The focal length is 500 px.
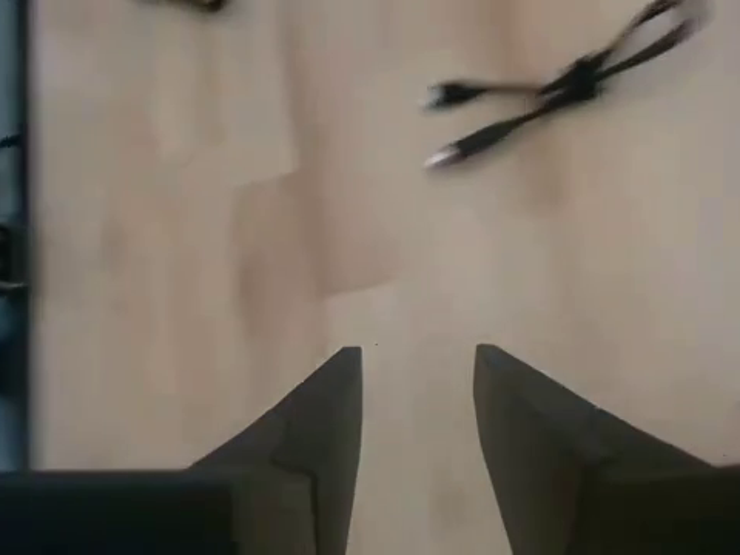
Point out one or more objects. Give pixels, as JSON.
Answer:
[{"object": "cable", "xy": [561, 85]}]

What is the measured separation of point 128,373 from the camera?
0.30 m

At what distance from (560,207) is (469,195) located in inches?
1.80

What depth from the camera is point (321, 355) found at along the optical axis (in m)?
0.27

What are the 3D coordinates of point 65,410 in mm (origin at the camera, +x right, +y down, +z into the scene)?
(-187, 82, 307)

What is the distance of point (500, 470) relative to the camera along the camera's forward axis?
8.9cm

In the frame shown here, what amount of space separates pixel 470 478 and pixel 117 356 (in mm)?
217

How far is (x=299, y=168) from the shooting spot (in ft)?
0.96

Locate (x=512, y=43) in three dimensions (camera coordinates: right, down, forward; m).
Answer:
(0.078, -0.127, 0.271)

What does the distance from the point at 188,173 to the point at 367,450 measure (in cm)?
19.9

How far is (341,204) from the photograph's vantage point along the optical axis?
0.924 ft

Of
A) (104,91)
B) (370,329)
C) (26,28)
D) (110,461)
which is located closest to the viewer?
(370,329)

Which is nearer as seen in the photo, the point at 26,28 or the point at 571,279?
the point at 571,279

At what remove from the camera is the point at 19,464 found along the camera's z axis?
30.7 centimetres

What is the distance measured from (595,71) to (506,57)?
0.05 metres

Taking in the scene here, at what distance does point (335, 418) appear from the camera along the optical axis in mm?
70

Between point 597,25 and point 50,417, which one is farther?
point 50,417

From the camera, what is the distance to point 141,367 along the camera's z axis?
0.30 metres
